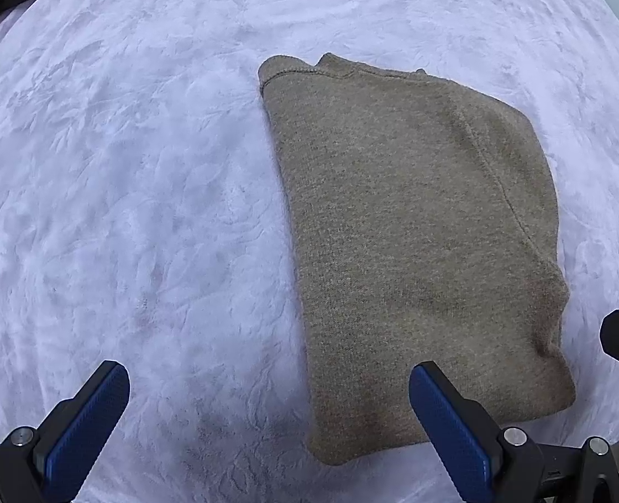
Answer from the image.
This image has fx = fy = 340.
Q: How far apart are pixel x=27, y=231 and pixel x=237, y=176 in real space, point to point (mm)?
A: 210
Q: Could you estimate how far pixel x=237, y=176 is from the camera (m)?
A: 0.256
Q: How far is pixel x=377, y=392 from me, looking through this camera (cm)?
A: 17.5
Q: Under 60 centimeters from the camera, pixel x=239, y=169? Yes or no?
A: Yes
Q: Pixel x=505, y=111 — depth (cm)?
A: 23.8
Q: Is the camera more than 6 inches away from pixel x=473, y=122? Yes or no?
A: Yes
